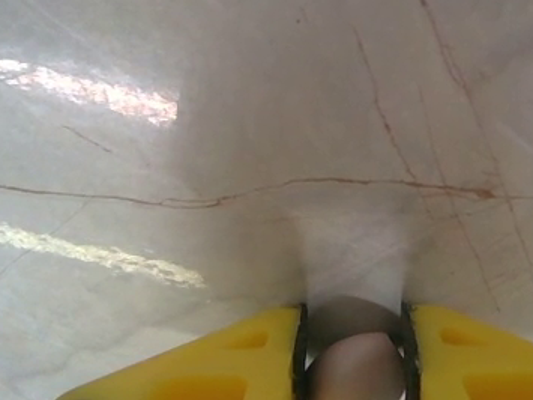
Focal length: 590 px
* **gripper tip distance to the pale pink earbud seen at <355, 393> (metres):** 0.008
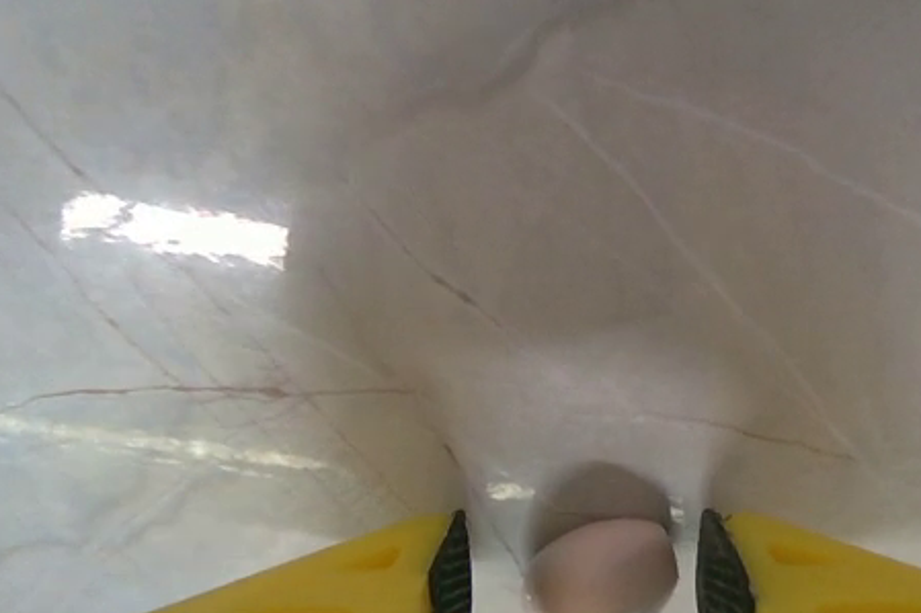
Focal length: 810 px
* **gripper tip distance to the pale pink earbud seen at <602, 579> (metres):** 0.005
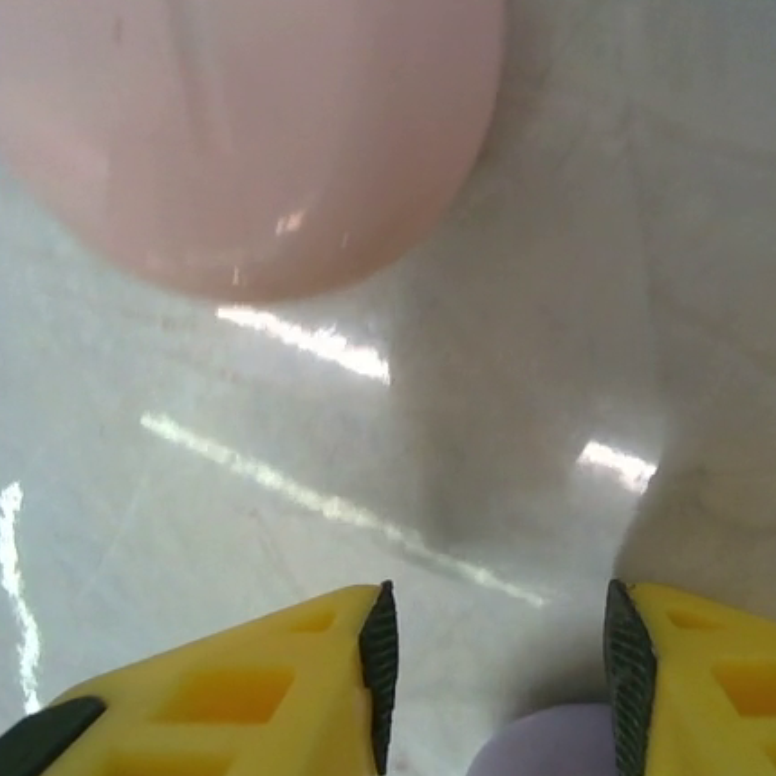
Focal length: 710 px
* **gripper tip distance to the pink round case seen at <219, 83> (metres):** 0.072
